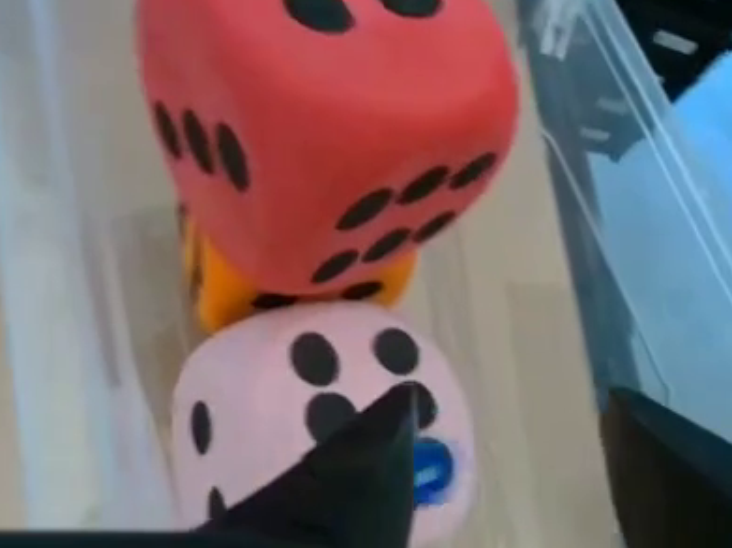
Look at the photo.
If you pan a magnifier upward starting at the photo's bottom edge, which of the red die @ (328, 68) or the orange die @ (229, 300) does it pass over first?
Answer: the orange die
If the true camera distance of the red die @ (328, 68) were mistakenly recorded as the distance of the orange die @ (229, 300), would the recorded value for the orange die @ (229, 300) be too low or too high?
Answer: too low
